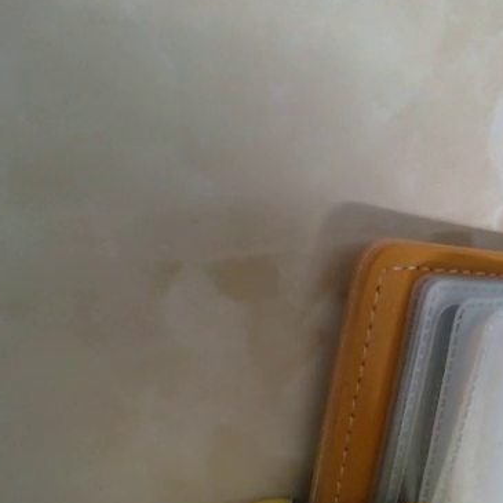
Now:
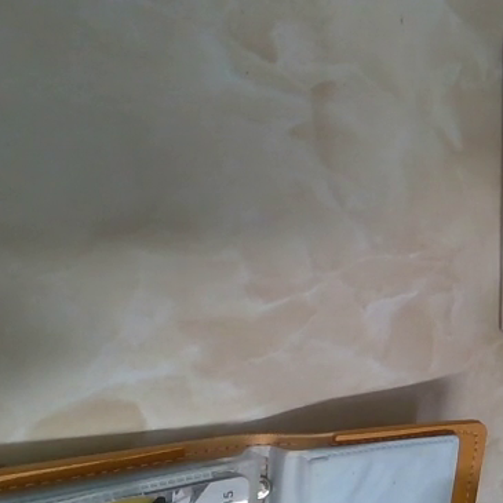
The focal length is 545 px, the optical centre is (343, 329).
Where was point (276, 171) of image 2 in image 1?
out of view
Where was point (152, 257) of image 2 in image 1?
out of view
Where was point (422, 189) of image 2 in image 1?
out of view
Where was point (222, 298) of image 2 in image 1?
out of view
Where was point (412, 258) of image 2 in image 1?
out of view
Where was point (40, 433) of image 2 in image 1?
out of view
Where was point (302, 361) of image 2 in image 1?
out of view
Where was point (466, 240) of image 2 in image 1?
out of view
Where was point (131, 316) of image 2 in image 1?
out of view
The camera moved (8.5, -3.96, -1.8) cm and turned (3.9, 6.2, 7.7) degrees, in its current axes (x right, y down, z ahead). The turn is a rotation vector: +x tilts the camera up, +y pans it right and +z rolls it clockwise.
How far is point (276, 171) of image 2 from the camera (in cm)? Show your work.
Same point in image 1: out of view, so can't triangulate
Depth ≈ 14.1 cm
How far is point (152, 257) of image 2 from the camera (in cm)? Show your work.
Same point in image 1: out of view, so can't triangulate
Depth ≈ 12.7 cm
